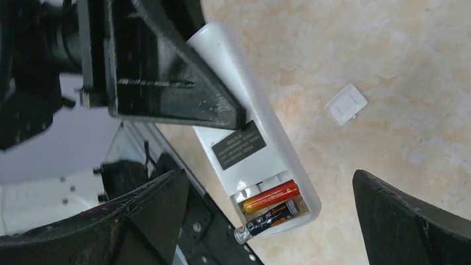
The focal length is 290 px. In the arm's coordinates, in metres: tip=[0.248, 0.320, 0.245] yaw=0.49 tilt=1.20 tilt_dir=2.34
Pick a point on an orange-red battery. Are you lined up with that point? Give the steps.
Orange-red battery: at (271, 196)
Going straight down, the gripper lands at: (287, 178)
Offset right in the image ≈ -0.013 m
Offset up in the image ≈ -0.009 m
Image right, in the arm's axes = (cos(yaw), sin(yaw)) = (cos(0.49), sin(0.49)) = (0.882, 0.471)
Image up, in the arm's axes = (-sin(yaw), cos(yaw)) = (-0.471, 0.882)
Move = offset right × image right + offset up × image up = -0.013 × (0.882, 0.471) + (-0.009) × (-0.471, 0.882) = (-0.007, -0.014) m
Target = tip + move = (0.248, 0.320) + (-0.007, -0.014) = (0.241, 0.306) m
Distance to move = √((-0.007)² + (-0.014)²) = 0.016 m
Lined up (within 0.02 m)? 0.016 < 0.02, so yes
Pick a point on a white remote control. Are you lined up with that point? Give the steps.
White remote control: at (250, 134)
Going straight down, the gripper lands at: (287, 178)
Offset right in the image ≈ -0.016 m
Offset up in the image ≈ 0.025 m
Image right, in the arm's axes = (cos(yaw), sin(yaw)) = (cos(0.49), sin(0.49)) = (0.882, 0.471)
Image up, in the arm's axes = (-sin(yaw), cos(yaw)) = (-0.471, 0.882)
Move = offset right × image right + offset up × image up = -0.016 × (0.882, 0.471) + 0.025 × (-0.471, 0.882) = (-0.026, 0.015) m
Target = tip + move = (0.248, 0.320) + (-0.026, 0.015) = (0.222, 0.335) m
Distance to move = √((-0.026)² + 0.015²) = 0.030 m
Lined up (within 0.02 m)? 0.030 ≥ 0.02, so no
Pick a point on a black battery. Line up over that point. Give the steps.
Black battery: at (269, 221)
Going straight down, the gripper lands at: (287, 178)
Offset right in the image ≈ -0.017 m
Offset up in the image ≈ -0.024 m
Image right, in the arm's axes = (cos(yaw), sin(yaw)) = (cos(0.49), sin(0.49)) = (0.882, 0.471)
Image up, in the arm's axes = (-sin(yaw), cos(yaw)) = (-0.471, 0.882)
Move = offset right × image right + offset up × image up = -0.017 × (0.882, 0.471) + (-0.024) × (-0.471, 0.882) = (-0.004, -0.029) m
Target = tip + move = (0.248, 0.320) + (-0.004, -0.029) = (0.244, 0.291) m
Distance to move = √((-0.004)² + (-0.029)²) = 0.029 m
Lined up to begin with (within 0.02 m)? 0.029 ≥ 0.02, so no
